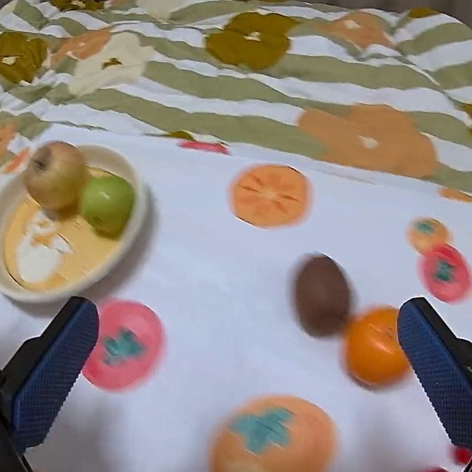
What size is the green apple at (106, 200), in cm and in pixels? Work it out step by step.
Real size ≈ 5.5 cm
Endpoints: (96, 231), (115, 175)
Apparent size = √((115 - 96)² + (231 - 175)²) = 59 px
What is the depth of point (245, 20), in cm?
93.2
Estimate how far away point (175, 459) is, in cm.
20.7
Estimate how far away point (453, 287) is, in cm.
28.3
